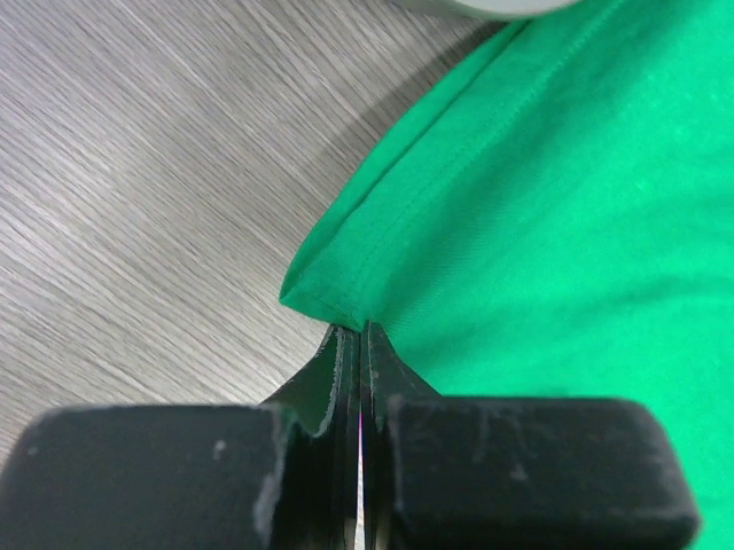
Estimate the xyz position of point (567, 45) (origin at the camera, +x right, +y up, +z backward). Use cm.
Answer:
(8.5, 9.9, -19.0)

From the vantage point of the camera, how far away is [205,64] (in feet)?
0.57

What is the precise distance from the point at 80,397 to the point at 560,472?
0.21 metres

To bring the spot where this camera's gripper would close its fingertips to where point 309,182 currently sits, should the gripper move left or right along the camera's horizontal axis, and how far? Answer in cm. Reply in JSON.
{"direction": "left", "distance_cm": 2.2}

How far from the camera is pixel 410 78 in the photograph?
195mm

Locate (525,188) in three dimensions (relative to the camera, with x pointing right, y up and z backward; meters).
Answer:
(0.069, 0.039, -0.197)

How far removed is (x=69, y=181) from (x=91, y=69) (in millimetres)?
42

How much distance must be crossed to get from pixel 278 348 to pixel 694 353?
0.23 metres

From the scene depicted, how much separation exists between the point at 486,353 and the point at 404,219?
3.13 inches

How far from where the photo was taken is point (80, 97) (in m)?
0.17

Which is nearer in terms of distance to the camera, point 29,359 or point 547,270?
point 29,359

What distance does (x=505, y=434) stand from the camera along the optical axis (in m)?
0.03

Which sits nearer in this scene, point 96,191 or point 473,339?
point 96,191

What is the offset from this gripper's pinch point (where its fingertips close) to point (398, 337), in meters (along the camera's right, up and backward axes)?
(0.017, -0.009, -0.053)

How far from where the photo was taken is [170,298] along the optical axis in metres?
0.19

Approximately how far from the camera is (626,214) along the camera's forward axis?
0.713 ft

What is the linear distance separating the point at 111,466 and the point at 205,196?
0.17m

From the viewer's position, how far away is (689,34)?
19.8 cm

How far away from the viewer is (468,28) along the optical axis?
197mm

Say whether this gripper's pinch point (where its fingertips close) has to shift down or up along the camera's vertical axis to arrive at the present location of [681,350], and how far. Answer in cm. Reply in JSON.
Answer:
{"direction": "down", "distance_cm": 2.2}

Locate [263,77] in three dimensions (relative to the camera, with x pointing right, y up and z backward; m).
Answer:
(-0.042, 0.081, -0.180)

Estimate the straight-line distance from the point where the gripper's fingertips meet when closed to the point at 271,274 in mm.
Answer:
65

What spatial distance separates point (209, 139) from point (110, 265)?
64mm

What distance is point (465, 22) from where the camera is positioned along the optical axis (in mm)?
196
